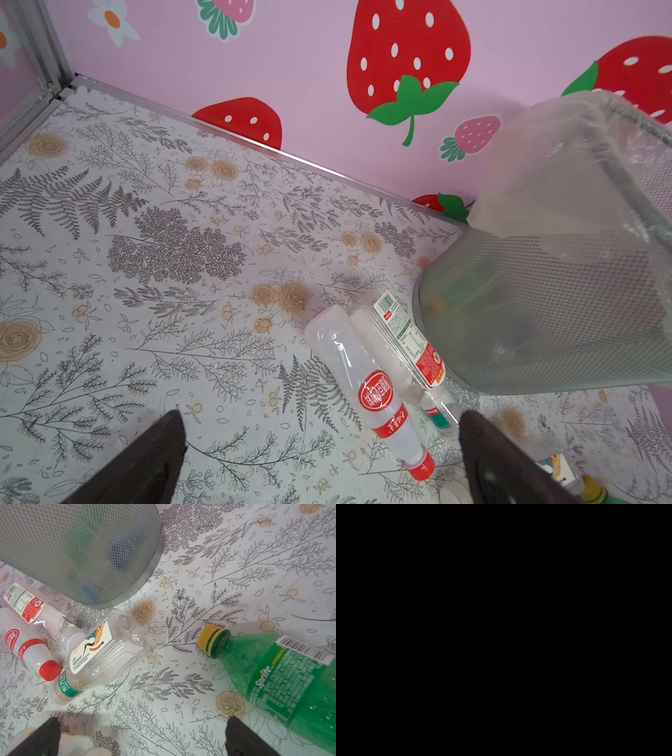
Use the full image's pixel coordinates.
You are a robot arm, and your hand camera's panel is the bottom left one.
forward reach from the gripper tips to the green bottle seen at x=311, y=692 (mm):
18
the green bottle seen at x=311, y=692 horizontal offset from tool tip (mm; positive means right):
109
